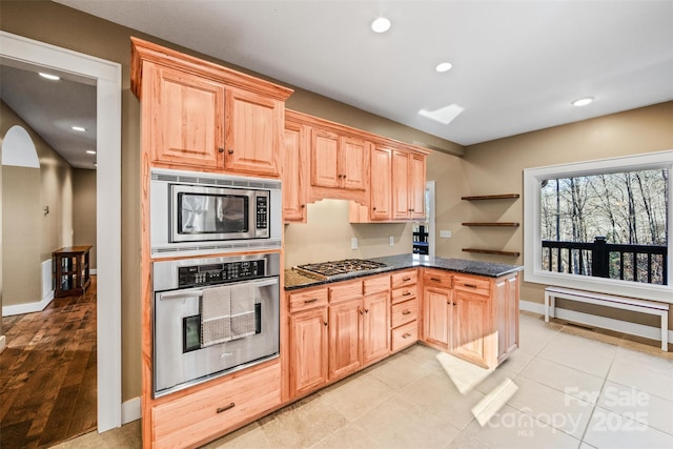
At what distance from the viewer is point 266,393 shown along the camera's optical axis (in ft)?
6.81

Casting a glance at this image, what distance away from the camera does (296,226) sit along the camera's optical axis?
9.77ft

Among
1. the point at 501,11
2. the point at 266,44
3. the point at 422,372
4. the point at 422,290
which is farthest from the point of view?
the point at 422,290

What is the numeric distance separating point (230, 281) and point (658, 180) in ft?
18.0

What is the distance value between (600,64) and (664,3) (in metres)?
0.77

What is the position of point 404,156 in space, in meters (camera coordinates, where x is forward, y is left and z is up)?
(3.53, -0.83, 0.84)

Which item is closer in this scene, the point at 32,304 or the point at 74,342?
the point at 74,342

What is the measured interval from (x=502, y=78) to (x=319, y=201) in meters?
2.15

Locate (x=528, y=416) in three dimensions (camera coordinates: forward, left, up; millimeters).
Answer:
(2152, -1438, -1442)

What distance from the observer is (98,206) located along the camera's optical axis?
6.61 feet

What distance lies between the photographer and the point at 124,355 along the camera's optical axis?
2105mm

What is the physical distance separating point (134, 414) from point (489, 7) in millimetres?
3771

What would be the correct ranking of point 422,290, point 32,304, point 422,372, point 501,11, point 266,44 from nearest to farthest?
1. point 501,11
2. point 266,44
3. point 422,372
4. point 422,290
5. point 32,304

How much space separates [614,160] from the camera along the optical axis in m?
3.69

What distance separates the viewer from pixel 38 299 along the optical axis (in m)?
4.54

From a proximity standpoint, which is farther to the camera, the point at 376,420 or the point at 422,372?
the point at 422,372

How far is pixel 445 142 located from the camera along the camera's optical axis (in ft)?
16.0

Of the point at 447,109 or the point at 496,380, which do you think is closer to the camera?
the point at 496,380

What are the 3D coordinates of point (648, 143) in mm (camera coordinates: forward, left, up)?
(3482, -3781, 982)

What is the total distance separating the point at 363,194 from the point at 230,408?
87.6 inches

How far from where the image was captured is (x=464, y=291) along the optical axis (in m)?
2.91

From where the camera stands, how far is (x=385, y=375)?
272cm

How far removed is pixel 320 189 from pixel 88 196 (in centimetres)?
813
